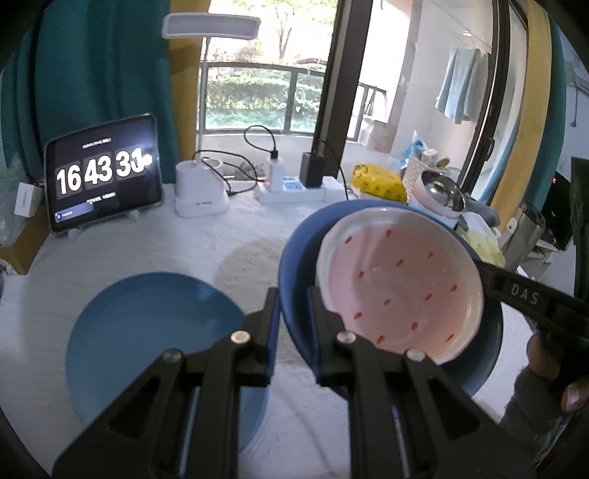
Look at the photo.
1. the camera and pixel (140, 294) more than 0.09 m apart? Answer yes or no.
yes
2. the camera and pixel (302, 189) more than 1 m apart? Answer yes or no.
no
3. the camera and pixel (151, 257) more than 0.11 m apart? Answer yes or no.
yes
4. the camera and pixel (423, 282) more than 0.082 m apart? Answer yes or no.
yes
5. the camera and pixel (134, 362) more than 0.091 m apart? Answer yes or no.
yes
6. the camera and pixel (119, 358) more than 0.07 m apart? Answer yes or no.
yes
7. I'm checking: pixel (353, 342) further than 0.03 m from the camera? Answer yes or no.
yes
8. For the log: distance between pixel (423, 282) and pixel (140, 294)?
0.274 m
